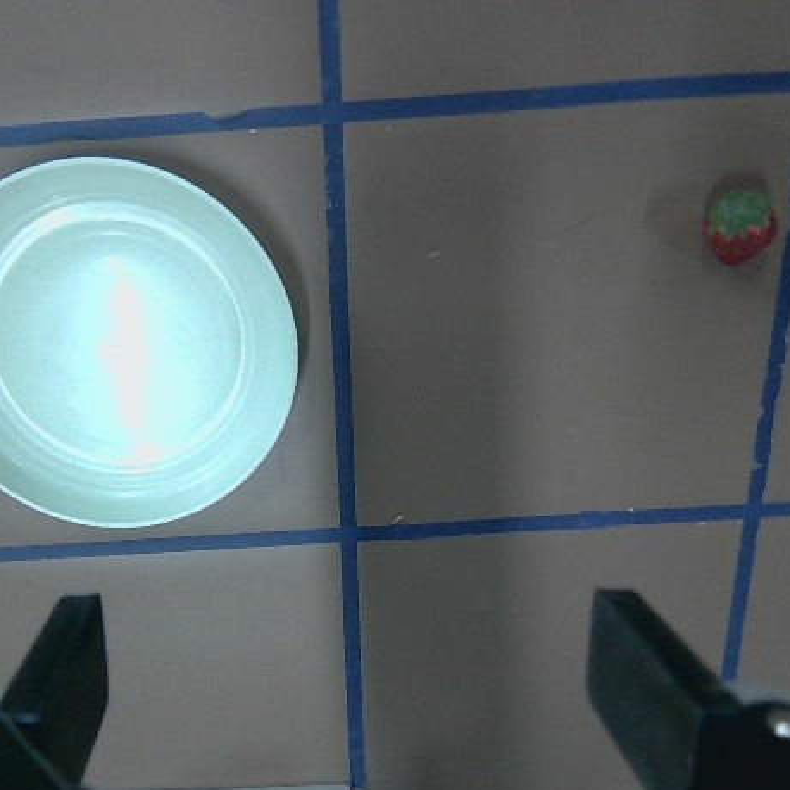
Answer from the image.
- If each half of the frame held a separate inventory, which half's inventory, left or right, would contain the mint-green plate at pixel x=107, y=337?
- Left.
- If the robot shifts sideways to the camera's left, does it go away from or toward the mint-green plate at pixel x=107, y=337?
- Toward.
